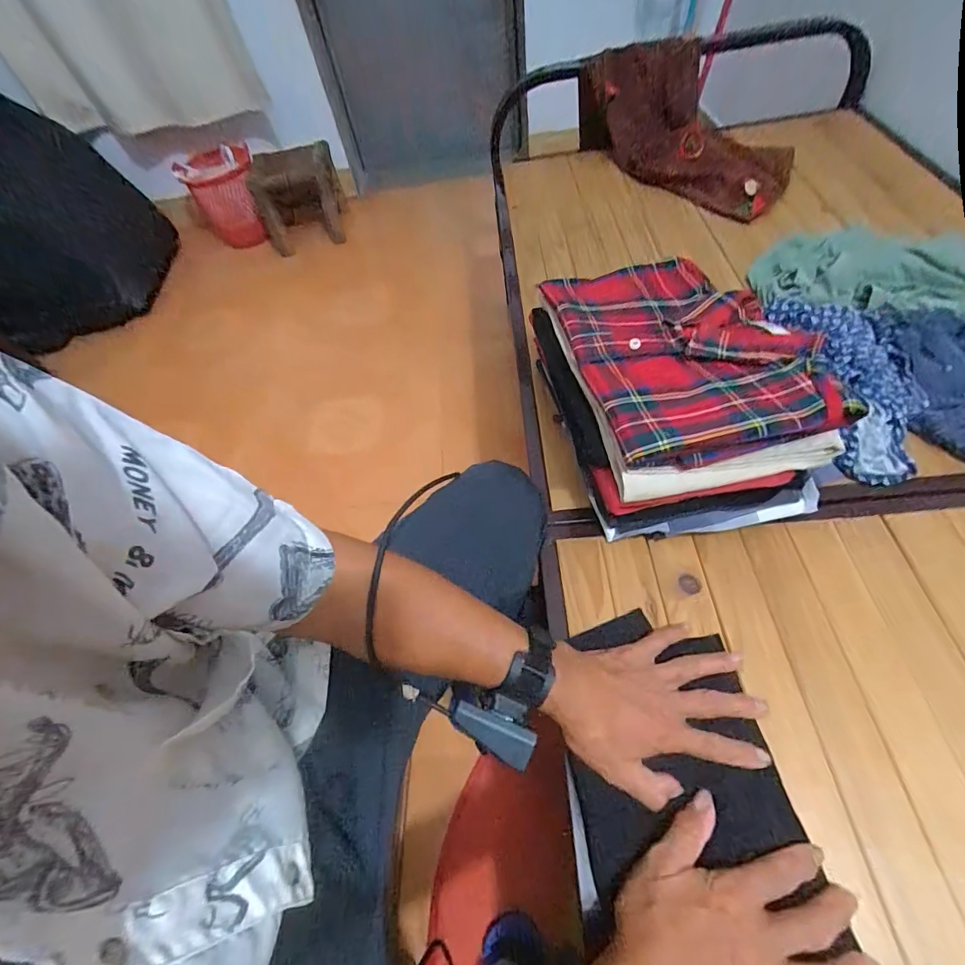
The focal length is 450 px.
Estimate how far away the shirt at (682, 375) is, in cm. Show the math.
Opposite edges: (539, 286), (864, 412)
Real span: about 38.7 cm
Span in pixels = sqrt((864 - 539)^2 + (412 - 286)^2) = 349 px
Distance from the camera = focal length * real span / span in pixels = 450 * 38.7 / 349 = 49.9 cm
